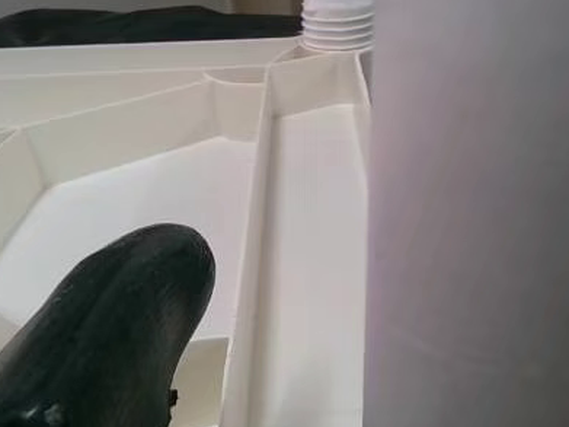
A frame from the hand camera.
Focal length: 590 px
I'd like the distance from the camera to point [114, 110]. Use a full sentence.
Answer: The distance between the camera and point [114, 110] comes out to 30.9cm.
please estimate depth for point [283, 75]
Use a full sentence.
Answer: The estimated depth of point [283, 75] from the camera is 32.6cm.
What is the true 3D distance from point [130, 188] to point [114, 110]? Use a full sentence.
Answer: The straight-line distance between point [130, 188] and point [114, 110] is 5.0cm.
how far point [86, 299] from point [143, 194]
Use a full sentence.
Answer: The real-world distance between point [86, 299] and point [143, 194] is approximately 21.1cm.
camera to point [86, 299] distance pls
Use a full sentence.
Answer: From the viewpoint of this photo, point [86, 299] is 7.3cm away.
